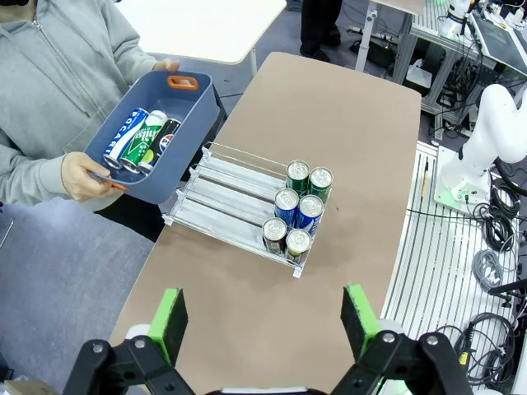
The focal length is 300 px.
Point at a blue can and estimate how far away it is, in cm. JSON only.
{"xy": [286, 199], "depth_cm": 62.2}
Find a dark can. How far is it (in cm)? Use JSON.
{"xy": [275, 228], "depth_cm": 61.3}
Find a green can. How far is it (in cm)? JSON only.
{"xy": [321, 177], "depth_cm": 64.1}
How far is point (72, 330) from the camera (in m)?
1.43
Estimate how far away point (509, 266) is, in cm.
76.4
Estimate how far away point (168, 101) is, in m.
0.68
